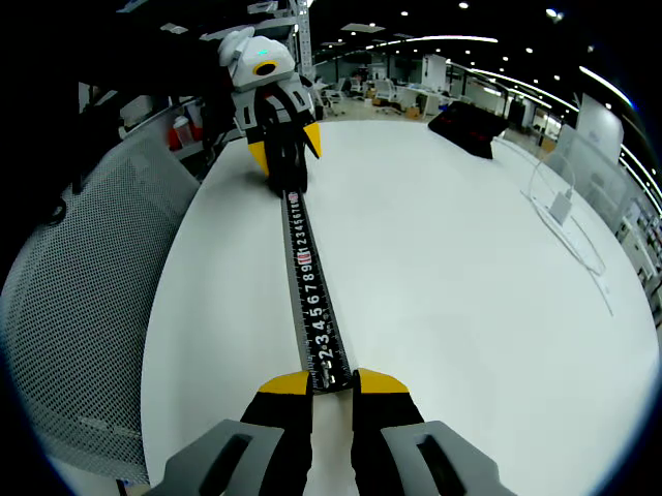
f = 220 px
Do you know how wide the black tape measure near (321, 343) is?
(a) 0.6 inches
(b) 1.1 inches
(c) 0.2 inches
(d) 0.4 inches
b
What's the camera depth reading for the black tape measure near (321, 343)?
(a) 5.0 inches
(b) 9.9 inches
a
